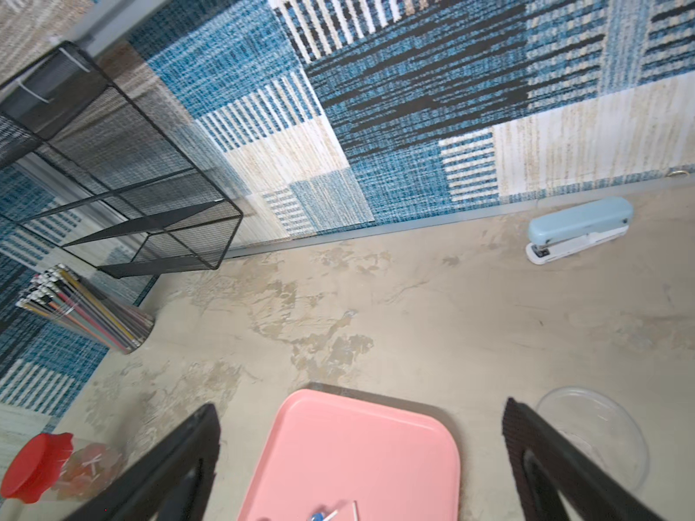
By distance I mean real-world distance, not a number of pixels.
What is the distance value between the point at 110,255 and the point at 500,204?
2.876 ft

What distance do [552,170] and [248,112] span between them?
1.486 ft

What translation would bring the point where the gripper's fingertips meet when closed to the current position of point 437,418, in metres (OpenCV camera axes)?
(0.088, 0.104, 0.206)

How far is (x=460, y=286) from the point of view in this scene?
1.248ft

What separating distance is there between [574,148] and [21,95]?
79.6 cm

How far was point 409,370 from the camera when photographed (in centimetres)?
34.4

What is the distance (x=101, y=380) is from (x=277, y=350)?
0.431 metres

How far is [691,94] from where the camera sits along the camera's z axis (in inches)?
11.55

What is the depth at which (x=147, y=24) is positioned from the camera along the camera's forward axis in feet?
1.276

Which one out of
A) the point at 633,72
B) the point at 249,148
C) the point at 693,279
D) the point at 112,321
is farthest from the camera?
the point at 112,321

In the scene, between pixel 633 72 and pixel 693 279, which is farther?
pixel 633 72

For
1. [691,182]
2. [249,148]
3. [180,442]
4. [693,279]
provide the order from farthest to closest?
[249,148]
[691,182]
[693,279]
[180,442]

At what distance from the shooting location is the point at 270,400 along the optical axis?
0.407 metres

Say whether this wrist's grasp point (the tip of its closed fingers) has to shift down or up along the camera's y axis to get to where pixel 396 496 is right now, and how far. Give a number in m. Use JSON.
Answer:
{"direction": "down", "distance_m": 0.158}

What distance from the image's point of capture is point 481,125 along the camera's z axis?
0.379m

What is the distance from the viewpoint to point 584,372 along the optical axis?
26.6cm

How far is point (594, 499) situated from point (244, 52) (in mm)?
481

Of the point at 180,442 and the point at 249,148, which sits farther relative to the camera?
the point at 249,148

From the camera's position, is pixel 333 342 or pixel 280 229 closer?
pixel 333 342

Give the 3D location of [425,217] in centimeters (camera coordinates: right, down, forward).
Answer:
(14.1, -7.2, 51.7)

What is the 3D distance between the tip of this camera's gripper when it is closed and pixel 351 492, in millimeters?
259

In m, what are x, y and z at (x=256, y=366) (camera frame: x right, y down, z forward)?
(-0.136, 0.150, 0.455)

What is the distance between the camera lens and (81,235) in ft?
2.344

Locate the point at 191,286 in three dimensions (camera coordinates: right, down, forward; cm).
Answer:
(-35.1, 5.4, 68.5)

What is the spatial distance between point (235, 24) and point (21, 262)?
646 millimetres

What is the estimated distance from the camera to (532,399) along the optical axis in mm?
272

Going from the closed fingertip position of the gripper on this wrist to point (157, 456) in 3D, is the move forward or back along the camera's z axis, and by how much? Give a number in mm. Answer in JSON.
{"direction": "back", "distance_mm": 21}
